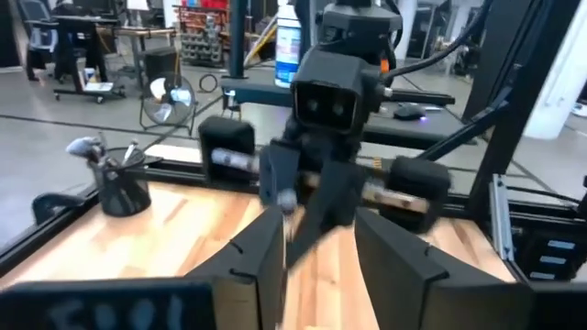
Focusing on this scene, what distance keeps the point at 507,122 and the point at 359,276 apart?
1.177 ft

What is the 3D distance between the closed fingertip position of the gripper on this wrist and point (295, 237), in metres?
0.077

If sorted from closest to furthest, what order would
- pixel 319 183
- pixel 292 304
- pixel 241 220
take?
pixel 319 183, pixel 292 304, pixel 241 220

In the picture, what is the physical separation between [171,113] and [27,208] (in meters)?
1.523

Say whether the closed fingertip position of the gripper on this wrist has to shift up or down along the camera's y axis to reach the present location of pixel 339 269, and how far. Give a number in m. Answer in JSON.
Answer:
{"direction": "down", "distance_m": 0.136}

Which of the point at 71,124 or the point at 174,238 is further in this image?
the point at 71,124

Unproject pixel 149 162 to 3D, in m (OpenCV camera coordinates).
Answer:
(-0.329, -0.011, 0.665)

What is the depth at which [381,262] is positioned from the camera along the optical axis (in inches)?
3.20

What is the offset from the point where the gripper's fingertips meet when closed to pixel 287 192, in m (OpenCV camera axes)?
(-0.016, -0.002, 0.092)

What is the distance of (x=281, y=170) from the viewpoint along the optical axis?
21.1 cm

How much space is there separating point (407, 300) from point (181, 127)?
10.930ft

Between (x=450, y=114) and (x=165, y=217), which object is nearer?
(x=165, y=217)

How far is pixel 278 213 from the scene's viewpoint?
9.7 centimetres

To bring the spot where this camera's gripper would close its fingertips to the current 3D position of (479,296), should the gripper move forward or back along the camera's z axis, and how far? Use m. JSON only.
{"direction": "back", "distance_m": 0.064}

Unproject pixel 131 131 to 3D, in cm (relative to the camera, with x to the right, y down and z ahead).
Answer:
(-165.7, -36.3, 297.1)

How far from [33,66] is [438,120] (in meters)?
4.652

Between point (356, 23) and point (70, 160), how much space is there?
2.859 m

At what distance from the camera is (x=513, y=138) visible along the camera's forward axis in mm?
505

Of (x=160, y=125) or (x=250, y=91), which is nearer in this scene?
(x=250, y=91)

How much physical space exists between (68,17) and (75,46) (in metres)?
0.310

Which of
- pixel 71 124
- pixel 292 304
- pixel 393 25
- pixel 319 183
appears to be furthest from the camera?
pixel 71 124

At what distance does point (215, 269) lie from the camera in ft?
0.203

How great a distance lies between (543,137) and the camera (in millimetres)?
3536

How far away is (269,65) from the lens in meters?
1.061

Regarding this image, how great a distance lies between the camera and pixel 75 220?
502 mm

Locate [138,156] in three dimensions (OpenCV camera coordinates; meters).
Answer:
(-0.280, -0.020, 0.526)

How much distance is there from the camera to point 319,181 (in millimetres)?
207
